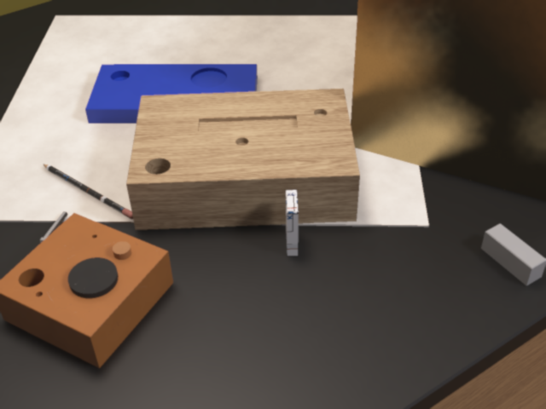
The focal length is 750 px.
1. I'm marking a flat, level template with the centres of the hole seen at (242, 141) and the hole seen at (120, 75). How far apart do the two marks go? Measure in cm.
24
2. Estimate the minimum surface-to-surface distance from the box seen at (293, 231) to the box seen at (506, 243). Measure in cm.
17
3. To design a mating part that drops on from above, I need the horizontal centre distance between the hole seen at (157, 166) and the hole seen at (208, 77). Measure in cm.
22
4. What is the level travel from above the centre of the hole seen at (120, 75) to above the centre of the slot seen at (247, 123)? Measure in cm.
22
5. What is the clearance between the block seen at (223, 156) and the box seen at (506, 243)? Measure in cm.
12
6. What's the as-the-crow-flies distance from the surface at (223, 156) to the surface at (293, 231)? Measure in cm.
10
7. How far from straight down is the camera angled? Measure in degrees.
48
